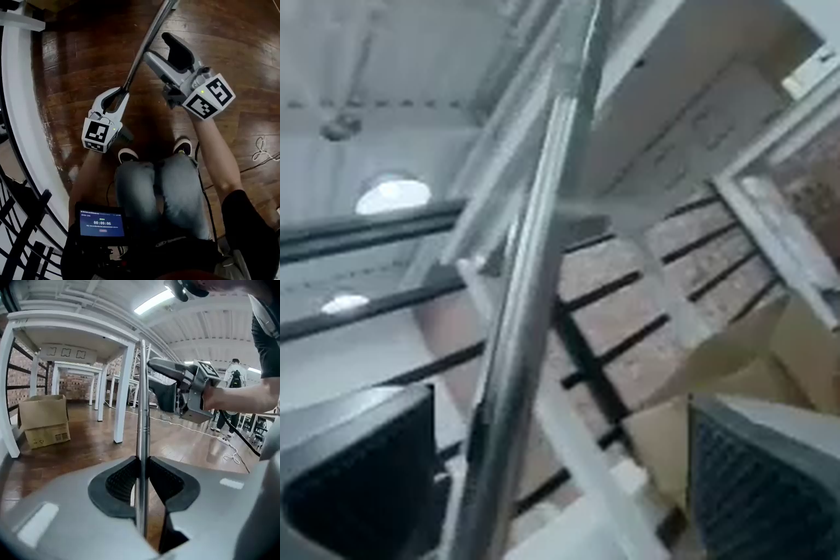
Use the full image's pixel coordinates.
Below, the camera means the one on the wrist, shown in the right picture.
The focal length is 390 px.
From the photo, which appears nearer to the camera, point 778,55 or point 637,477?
point 778,55

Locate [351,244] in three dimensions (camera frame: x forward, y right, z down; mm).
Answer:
(870, -490, -71)

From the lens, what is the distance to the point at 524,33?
251.1 cm

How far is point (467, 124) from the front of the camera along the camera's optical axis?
3.487m

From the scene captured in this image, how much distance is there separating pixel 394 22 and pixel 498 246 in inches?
89.97

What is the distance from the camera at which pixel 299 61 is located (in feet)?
7.233

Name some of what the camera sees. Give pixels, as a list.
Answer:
- handle (509, 330)

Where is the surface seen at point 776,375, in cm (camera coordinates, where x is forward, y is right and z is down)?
(51.1, 29.5, 13.9)

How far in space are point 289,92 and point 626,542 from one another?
10.830ft

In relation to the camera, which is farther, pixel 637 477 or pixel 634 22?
pixel 637 477

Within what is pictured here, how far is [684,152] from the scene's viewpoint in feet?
2.418

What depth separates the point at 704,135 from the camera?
69.1cm

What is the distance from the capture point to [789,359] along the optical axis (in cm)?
54.5

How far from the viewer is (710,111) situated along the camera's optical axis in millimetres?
665

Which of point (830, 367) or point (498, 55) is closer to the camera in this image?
point (830, 367)

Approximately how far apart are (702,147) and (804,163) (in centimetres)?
152.3

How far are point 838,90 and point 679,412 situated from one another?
1.152 meters

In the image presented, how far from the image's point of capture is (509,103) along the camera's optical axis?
123.61 inches
